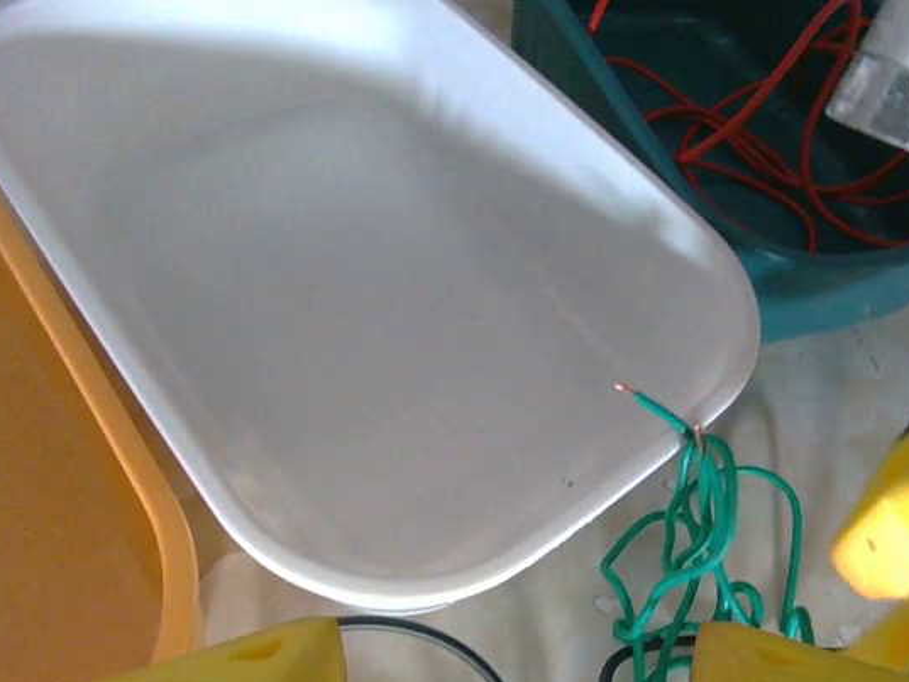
Input: Which half of the picture would contain the part of the dark teal tray at (x=711, y=49), left or right, after a flip that keeps the top and bottom edges where they are?
Output: left
Input: After turning this image 90 degrees to the right, is the dark teal tray at (x=711, y=49) in the bottom or top half?
Output: bottom
